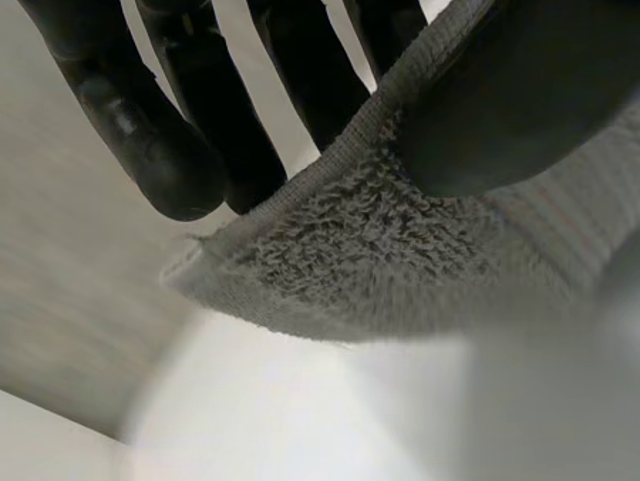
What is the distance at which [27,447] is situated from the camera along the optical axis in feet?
1.827

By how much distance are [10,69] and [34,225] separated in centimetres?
16.0

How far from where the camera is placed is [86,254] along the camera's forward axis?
62.3 centimetres

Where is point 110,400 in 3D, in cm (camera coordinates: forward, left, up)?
(66.4, 24.4, -18.6)

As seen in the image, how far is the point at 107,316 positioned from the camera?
0.646 m

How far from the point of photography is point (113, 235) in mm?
628

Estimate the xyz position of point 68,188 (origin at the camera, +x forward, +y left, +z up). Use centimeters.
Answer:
(60.2, 26.7, 5.6)

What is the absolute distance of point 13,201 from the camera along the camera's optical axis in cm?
58.6

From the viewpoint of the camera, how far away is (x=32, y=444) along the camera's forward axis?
22.26 inches

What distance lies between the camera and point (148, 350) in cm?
66.7

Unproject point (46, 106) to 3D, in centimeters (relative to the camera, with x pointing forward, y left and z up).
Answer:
(57.6, 28.0, 13.8)

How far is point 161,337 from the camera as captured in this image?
66.8 cm

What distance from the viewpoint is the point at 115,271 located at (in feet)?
2.093
